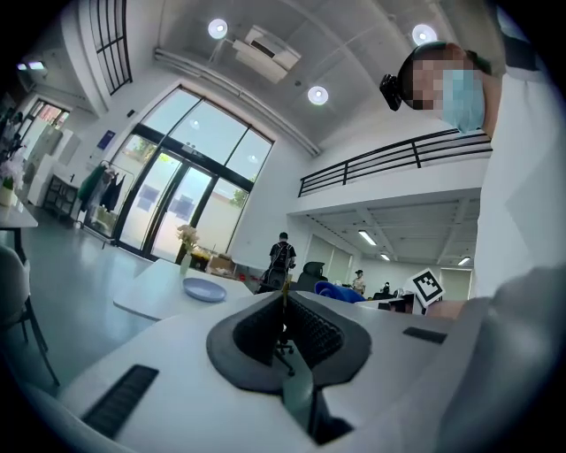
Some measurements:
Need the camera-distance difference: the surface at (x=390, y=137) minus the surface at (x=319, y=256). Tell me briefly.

Looks like -2.47 m.

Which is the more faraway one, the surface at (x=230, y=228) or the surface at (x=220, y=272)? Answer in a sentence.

The surface at (x=230, y=228) is farther.

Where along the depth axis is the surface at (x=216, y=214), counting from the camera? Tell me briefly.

About 3.04 m from the camera.

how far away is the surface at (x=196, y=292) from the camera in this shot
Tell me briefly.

0.62 m from the camera.

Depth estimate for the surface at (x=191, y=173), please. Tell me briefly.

About 2.71 m from the camera.

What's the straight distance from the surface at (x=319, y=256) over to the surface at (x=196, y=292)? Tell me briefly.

About 4.53 m.

